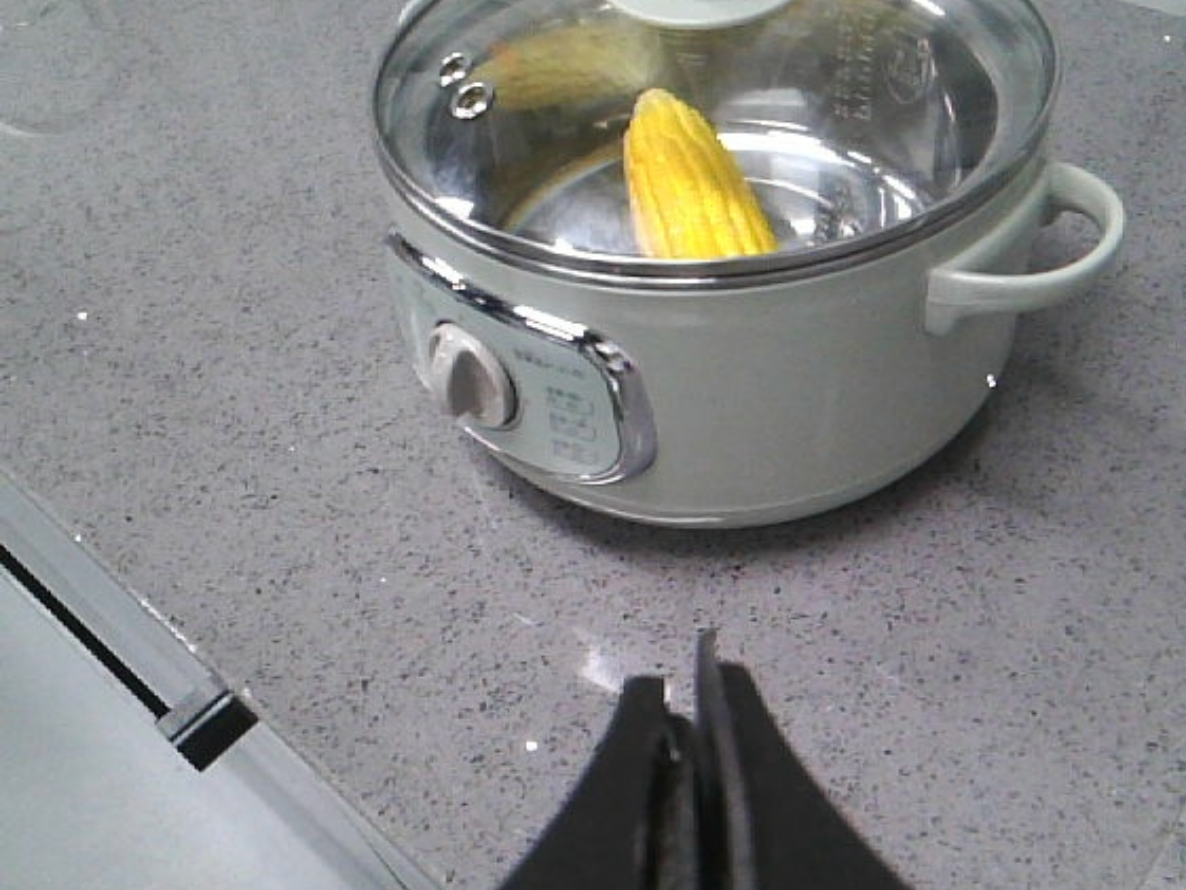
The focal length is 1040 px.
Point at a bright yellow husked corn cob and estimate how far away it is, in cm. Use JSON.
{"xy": [692, 206], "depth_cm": 39.6}
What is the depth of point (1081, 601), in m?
0.38
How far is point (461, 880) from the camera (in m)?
0.33
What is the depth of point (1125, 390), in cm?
44.5
